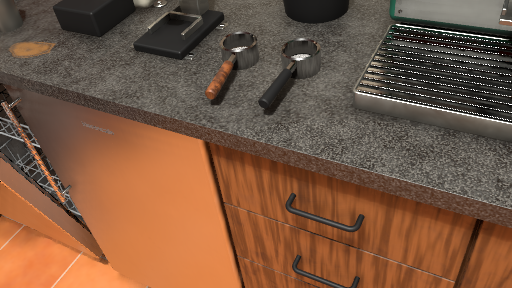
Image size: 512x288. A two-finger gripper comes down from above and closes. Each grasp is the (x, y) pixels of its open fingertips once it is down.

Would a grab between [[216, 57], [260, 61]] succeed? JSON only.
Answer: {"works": true}

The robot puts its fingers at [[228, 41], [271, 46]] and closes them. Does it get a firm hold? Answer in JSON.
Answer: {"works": false, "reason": "slips"}

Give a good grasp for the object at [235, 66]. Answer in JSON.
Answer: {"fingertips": [[214, 59], [256, 65]]}

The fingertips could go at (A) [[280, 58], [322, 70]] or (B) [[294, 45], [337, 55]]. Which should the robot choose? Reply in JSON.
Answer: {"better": "A", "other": "slips"}

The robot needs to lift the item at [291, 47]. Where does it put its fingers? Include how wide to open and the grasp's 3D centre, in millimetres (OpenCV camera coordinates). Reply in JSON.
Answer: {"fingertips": [[275, 73], [305, 83]], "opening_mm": 62, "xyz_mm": [59, -113, 796]}

